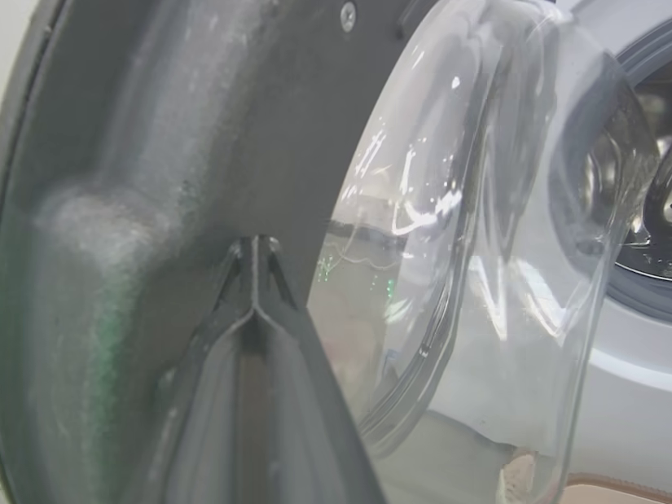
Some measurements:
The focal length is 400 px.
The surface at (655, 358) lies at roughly 542 mm from the camera.
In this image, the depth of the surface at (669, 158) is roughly 474 mm.
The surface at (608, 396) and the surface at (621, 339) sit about 80 mm from each other.
